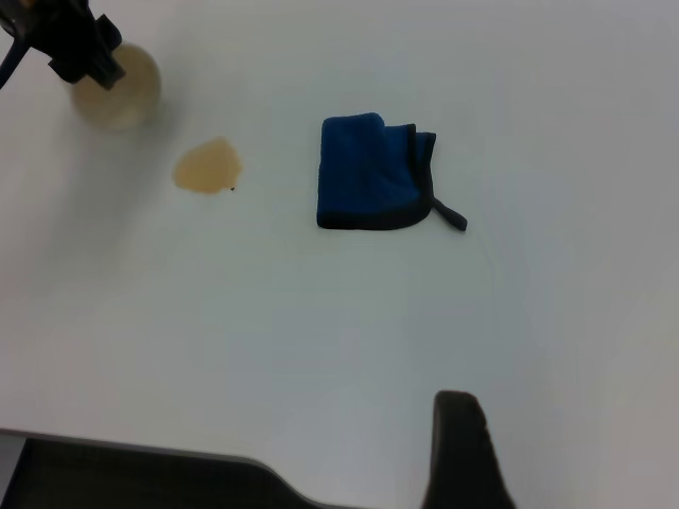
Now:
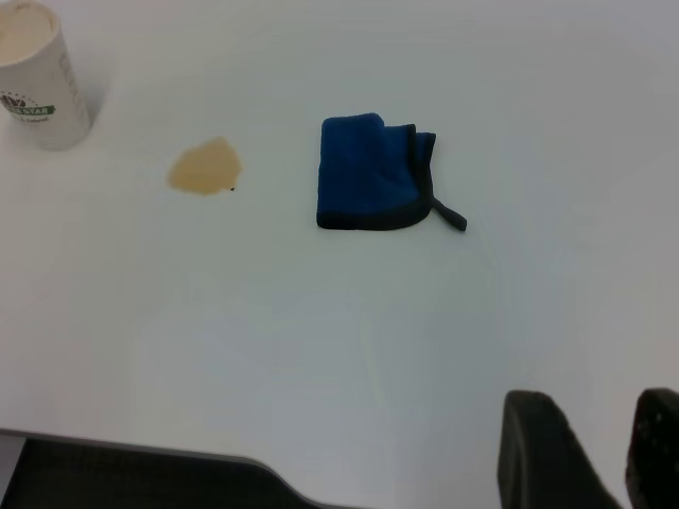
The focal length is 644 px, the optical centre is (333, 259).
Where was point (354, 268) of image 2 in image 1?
[354, 268]
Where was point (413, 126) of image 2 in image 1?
[413, 126]
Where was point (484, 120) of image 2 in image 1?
[484, 119]
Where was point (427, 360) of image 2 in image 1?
[426, 359]
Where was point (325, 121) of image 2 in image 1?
[325, 121]
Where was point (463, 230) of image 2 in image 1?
[463, 230]
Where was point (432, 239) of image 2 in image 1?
[431, 238]
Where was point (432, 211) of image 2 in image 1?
[432, 211]
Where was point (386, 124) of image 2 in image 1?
[386, 124]
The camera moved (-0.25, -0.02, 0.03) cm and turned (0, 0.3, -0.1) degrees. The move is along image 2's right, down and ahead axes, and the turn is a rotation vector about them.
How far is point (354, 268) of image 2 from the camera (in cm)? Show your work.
Same point in image 1: (354, 268)
Lens distortion: small
With the camera's turn undone = (354, 268) rotated by (0, -0.3, 0.1) degrees = (351, 268)
Disparity in x = 351 − 354 = -3 px, too small to triangulate
Estimated depth ≈ 55.0 cm
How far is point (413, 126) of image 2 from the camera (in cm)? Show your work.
Same point in image 1: (413, 126)
Lens distortion: small
With the camera's turn undone = (413, 126) rotated by (0, -0.3, 0.1) degrees = (410, 126)
Disparity in x = 410 − 413 = -3 px, too small to triangulate
Estimated depth ≈ 61.9 cm
